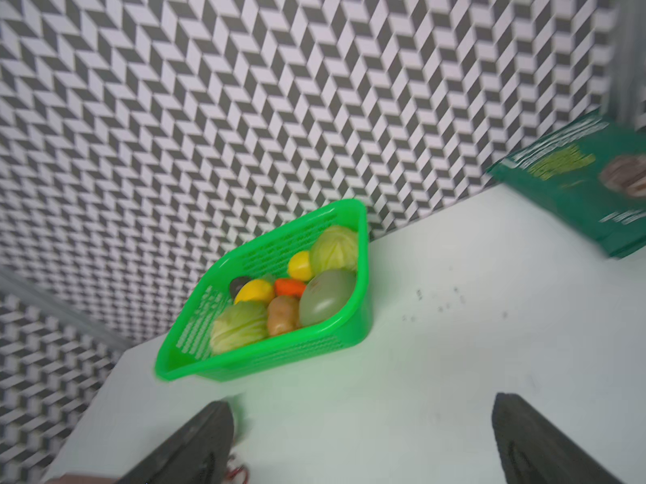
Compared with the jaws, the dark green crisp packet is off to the right.
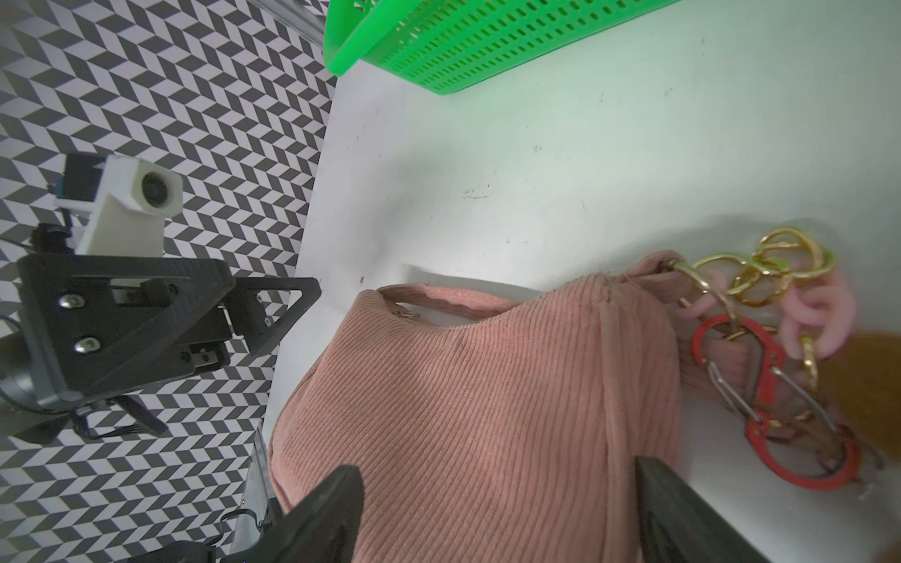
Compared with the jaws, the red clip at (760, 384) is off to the right.
